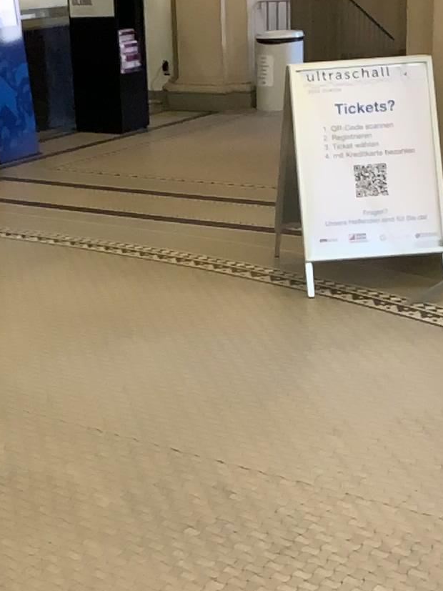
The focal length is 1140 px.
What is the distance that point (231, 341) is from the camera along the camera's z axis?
15.1 feet

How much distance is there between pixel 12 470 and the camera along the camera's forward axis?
3482 millimetres

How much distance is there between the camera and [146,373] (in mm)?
4267

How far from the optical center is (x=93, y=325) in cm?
480

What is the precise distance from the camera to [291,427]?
378 cm

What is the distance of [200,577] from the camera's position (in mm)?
2887
